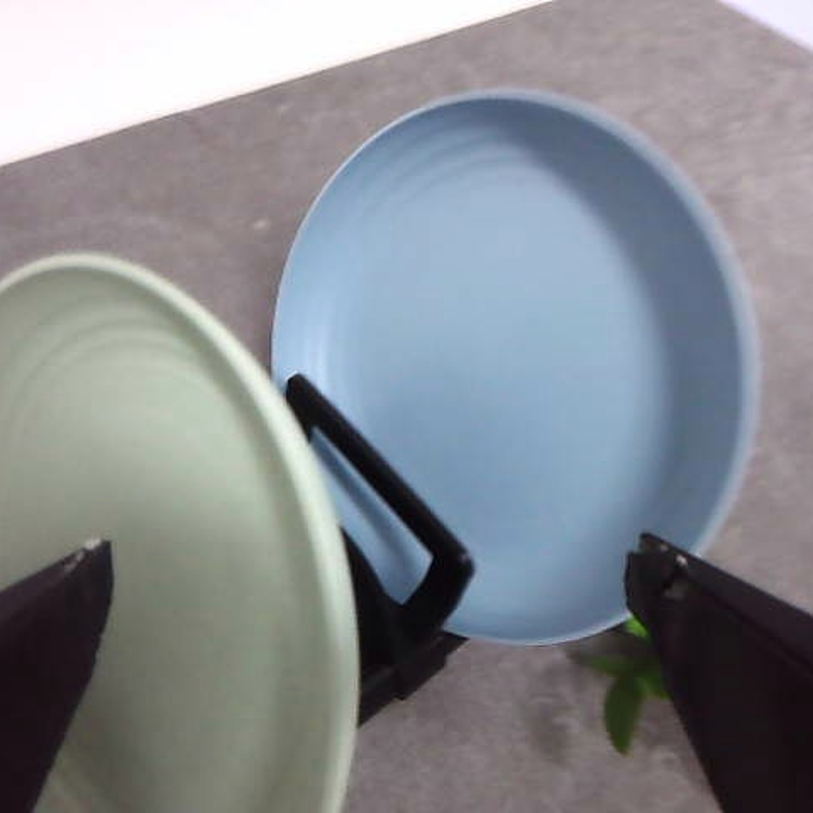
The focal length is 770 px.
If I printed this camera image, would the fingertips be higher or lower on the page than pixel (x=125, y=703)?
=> higher
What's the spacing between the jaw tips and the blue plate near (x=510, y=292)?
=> 189mm
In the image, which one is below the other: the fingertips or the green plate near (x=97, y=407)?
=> the fingertips
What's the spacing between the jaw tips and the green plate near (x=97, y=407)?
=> 121mm
